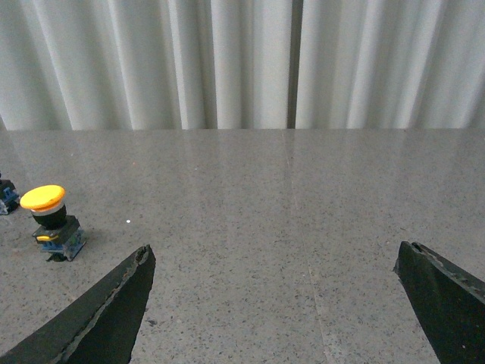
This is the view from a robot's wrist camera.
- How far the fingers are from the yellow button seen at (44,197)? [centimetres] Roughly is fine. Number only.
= 28
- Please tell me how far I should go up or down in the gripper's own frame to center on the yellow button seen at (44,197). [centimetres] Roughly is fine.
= 9 down
